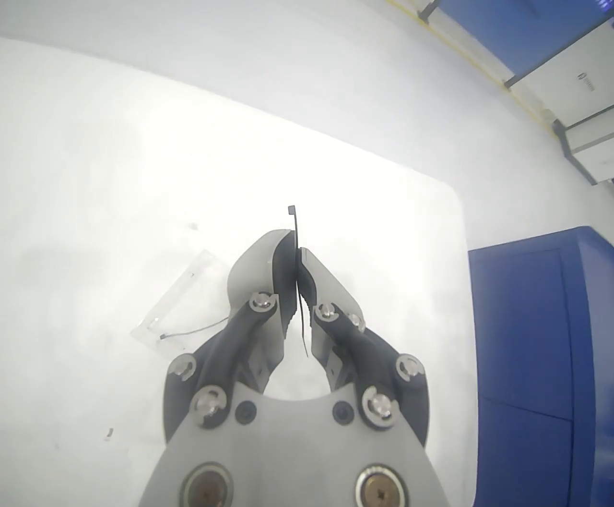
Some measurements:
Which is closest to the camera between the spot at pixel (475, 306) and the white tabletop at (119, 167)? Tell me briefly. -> The white tabletop at (119, 167), I think.
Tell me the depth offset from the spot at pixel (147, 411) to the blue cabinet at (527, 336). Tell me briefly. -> Around 17.3 cm deeper.
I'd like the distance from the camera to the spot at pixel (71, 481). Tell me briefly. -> Estimated at 17.0 cm.
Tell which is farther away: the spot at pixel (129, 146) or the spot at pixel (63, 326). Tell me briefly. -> The spot at pixel (129, 146), I'd say.
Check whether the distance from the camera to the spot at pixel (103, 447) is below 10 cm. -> No
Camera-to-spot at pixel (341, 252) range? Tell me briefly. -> Roughly 32.5 cm from the viewpoint.
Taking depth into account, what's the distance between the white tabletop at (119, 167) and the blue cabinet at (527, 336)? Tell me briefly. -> approx 66.1 cm
